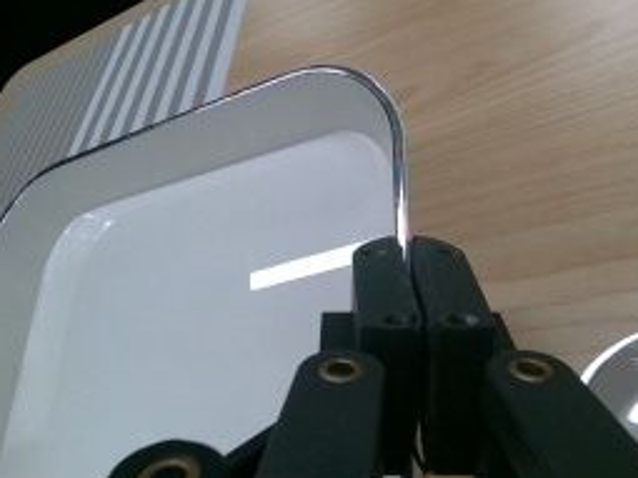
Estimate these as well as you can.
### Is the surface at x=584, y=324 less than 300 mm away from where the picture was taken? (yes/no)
Yes.

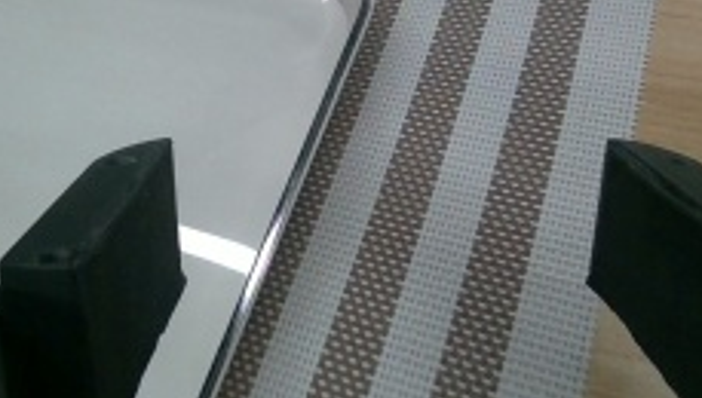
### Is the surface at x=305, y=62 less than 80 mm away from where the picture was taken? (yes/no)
No.

